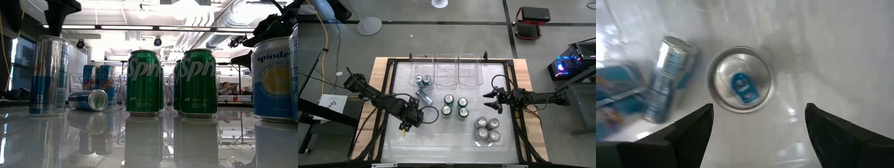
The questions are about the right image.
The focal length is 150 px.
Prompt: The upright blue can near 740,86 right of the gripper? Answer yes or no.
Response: no

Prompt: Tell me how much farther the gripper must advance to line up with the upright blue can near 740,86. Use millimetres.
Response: 142 mm

